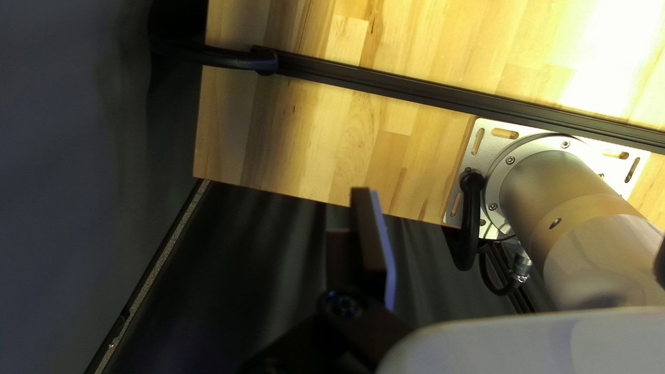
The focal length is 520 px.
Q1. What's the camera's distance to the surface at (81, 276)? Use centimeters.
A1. 58.1 centimeters

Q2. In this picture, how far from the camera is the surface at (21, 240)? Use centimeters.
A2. 44.2 centimeters

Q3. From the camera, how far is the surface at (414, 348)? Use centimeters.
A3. 7.6 centimeters

